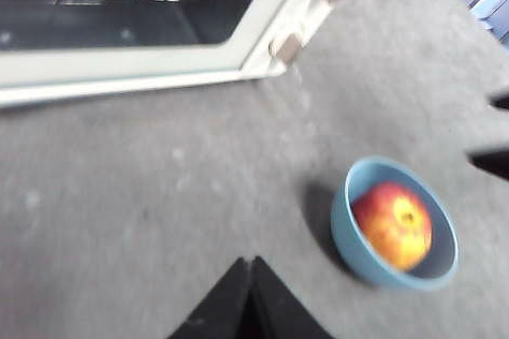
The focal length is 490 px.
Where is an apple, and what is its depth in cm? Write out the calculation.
Pixel: (389, 214)
Edge pixels: (371, 189), (422, 258)
Span in pixels = √((422 - 371)² + (258 - 189)²) = 86 px
Real span ≈ 7.1 cm
Depth = focal length × real span / span in pixels = 490 × 7.1 / 86 = 40.5 cm
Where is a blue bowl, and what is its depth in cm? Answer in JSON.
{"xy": [434, 270], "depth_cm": 42.7}
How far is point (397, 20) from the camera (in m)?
0.802
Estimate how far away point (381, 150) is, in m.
0.573
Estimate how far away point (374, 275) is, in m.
0.405
